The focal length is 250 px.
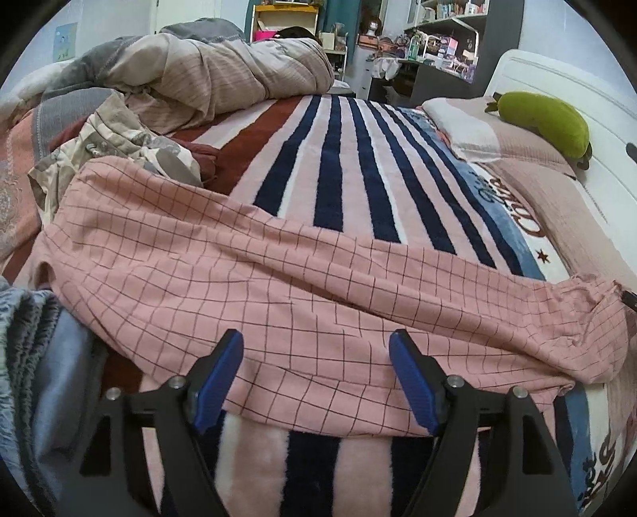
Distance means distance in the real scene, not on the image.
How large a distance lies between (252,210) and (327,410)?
0.571 feet

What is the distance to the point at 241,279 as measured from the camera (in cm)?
17.0

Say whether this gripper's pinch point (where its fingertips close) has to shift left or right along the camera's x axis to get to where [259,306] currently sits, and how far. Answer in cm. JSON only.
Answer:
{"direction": "left", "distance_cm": 3.7}

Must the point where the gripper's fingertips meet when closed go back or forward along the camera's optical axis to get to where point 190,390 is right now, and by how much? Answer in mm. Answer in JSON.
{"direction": "back", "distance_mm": 63}

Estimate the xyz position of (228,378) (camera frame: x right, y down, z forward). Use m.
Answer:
(-0.037, 0.047, 0.090)

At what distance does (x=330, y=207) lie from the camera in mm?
279

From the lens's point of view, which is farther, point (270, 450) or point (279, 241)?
point (279, 241)

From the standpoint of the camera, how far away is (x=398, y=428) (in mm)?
115

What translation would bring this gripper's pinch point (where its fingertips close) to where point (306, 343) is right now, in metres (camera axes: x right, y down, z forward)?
(-0.006, 0.012, 0.013)

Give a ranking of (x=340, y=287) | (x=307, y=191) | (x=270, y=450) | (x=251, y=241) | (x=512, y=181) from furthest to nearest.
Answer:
(x=512, y=181)
(x=307, y=191)
(x=251, y=241)
(x=340, y=287)
(x=270, y=450)

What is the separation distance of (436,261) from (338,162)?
24.6 centimetres

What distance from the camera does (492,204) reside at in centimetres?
36.7

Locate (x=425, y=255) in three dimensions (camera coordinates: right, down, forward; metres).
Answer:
(0.101, -0.011, 0.210)

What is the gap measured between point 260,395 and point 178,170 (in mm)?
229

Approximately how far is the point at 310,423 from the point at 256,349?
0.055m

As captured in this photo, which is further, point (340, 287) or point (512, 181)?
point (512, 181)

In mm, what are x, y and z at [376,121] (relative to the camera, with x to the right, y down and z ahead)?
(180, -444, 629)

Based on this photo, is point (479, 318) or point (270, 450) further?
point (479, 318)

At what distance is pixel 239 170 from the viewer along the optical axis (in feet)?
1.039

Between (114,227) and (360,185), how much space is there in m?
0.305

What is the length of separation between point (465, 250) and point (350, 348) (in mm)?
213

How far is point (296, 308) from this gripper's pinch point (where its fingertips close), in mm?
30

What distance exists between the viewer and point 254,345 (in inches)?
5.50

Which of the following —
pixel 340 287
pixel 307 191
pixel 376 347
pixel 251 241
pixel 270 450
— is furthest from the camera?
pixel 307 191

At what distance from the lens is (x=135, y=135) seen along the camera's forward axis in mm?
228

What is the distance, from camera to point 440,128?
0.644 m

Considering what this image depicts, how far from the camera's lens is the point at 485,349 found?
0.149m
